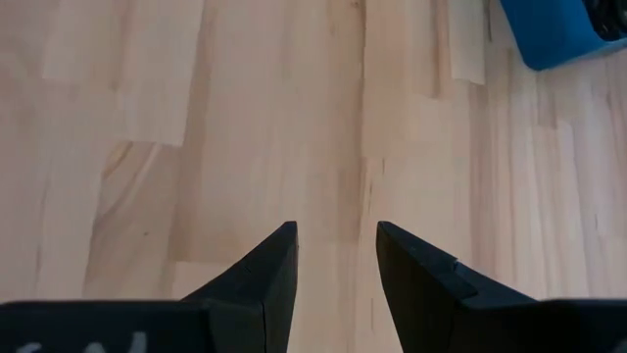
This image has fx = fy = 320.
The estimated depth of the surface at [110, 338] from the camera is 0.036 meters.
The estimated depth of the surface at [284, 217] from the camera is 0.234 meters.
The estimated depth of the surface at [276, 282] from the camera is 0.067 meters.
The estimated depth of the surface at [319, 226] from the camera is 0.241 meters.
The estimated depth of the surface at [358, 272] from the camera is 0.245 meters.
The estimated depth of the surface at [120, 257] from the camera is 0.198 meters.
